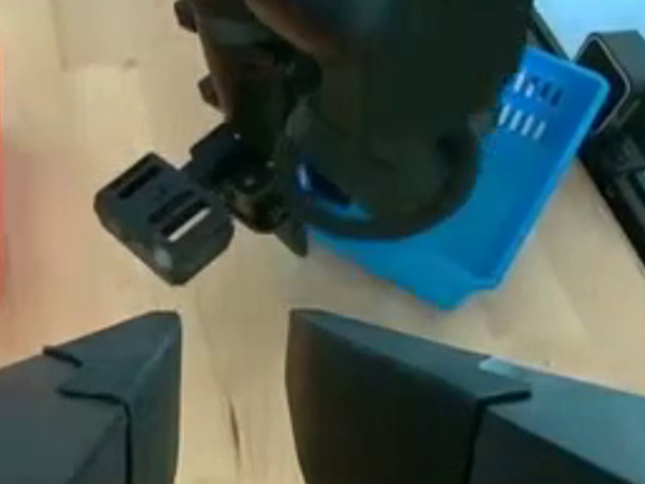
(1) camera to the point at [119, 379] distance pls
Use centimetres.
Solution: 6.8 centimetres
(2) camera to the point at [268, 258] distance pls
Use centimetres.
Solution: 45.4 centimetres
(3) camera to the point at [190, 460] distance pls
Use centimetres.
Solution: 38.9 centimetres
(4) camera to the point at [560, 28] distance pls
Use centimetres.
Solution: 172.1 centimetres
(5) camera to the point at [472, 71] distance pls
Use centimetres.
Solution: 24.5 centimetres
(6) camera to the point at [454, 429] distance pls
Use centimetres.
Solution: 7.0 centimetres
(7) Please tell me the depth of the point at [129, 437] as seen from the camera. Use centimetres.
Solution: 6.3 centimetres
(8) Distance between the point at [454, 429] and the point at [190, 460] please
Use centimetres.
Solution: 34.0 centimetres
